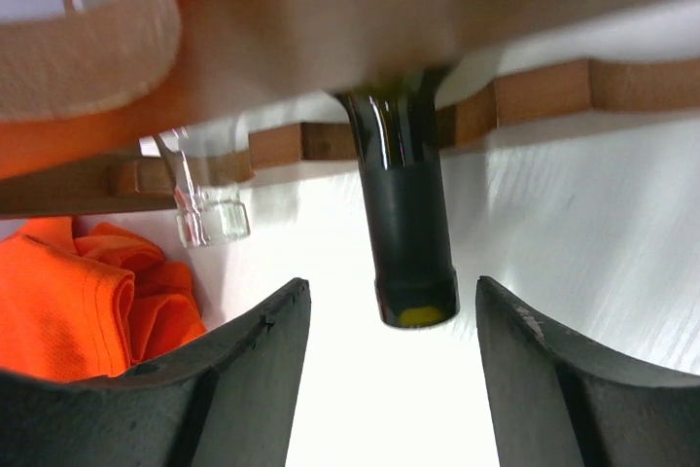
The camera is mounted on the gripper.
<question>For the orange cloth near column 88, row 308, what's the left/right correction for the gripper (millimetres)?</question>
<answer>Left: 139 millimetres.</answer>
<question>Teleop check — nudging the hand 30 millimetres forward, would it still be short of the orange cloth? Write 1 for yes and 0 for no.</question>
<answer>0</answer>
